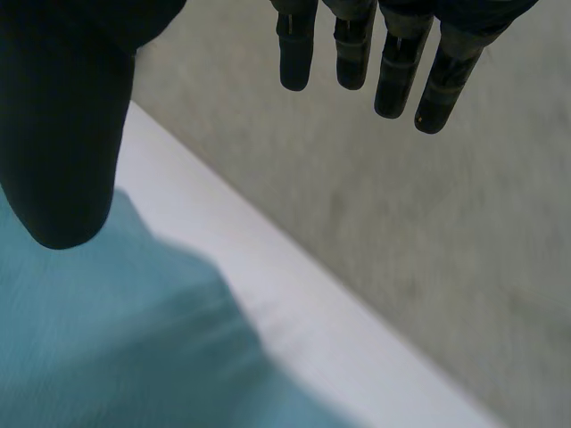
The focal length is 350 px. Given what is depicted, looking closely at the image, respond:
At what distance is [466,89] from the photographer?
52.7 cm

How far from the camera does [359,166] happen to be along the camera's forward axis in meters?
0.598

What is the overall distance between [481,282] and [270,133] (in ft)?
1.427

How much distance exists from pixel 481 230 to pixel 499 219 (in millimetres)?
28

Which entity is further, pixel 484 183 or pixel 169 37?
pixel 169 37

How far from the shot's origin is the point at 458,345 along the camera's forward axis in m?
0.534

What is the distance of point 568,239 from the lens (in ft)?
1.559

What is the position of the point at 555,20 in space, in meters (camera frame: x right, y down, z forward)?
(0.377, -0.263, 0.481)

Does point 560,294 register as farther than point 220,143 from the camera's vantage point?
No

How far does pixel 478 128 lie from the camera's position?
20.52 inches

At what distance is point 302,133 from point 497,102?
12.20 inches

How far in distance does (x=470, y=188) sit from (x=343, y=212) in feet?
0.653

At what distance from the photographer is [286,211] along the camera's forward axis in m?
0.657

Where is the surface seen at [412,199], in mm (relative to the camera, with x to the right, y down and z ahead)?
(209, -19, 562)

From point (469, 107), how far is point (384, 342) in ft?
1.228

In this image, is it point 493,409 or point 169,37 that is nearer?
point 493,409

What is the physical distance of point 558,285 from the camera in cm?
48.0

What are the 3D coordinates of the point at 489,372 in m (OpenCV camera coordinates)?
(0.307, 0.239, 0.516)

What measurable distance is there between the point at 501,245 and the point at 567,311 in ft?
0.382

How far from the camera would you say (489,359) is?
51.6 cm

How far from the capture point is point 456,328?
53.5cm
